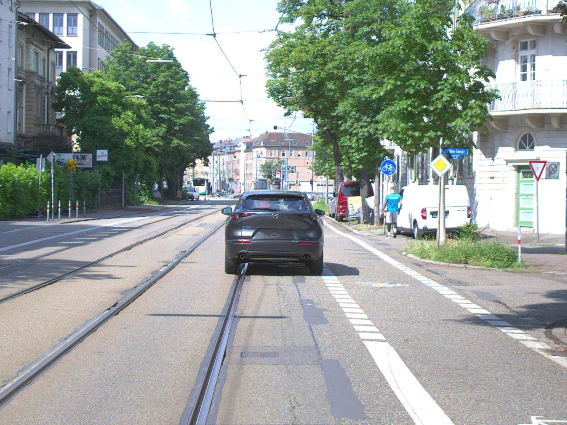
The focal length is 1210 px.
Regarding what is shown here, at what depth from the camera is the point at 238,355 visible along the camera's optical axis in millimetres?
11599

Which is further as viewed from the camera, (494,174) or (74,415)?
(494,174)

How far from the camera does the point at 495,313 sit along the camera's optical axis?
53.8 ft

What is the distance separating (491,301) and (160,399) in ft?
33.5

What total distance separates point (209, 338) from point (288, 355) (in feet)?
4.85

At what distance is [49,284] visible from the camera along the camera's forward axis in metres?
19.3

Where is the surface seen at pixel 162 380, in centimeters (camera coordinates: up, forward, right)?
(-135, 977, -97)

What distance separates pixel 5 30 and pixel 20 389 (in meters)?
69.6

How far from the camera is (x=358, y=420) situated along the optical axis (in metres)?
8.12

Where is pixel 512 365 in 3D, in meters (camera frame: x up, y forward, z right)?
(-1.42, 11.35, 2.14)

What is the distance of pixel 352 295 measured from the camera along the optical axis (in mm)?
18139

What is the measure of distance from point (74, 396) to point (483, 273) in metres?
16.6

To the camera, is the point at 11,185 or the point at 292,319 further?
the point at 11,185

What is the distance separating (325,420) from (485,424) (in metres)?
1.10

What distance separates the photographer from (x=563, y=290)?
20322 millimetres

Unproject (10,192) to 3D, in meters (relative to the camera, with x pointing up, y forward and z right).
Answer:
(0.83, 51.72, -11.66)

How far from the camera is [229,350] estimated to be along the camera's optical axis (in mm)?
11667

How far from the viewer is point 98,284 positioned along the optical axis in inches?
756

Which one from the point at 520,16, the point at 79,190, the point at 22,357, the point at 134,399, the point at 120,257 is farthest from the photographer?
the point at 79,190

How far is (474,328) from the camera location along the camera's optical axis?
14.4m

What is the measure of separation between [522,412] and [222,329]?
519 centimetres

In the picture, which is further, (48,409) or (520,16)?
(520,16)

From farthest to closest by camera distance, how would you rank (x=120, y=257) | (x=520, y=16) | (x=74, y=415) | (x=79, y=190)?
(x=79, y=190)
(x=520, y=16)
(x=120, y=257)
(x=74, y=415)
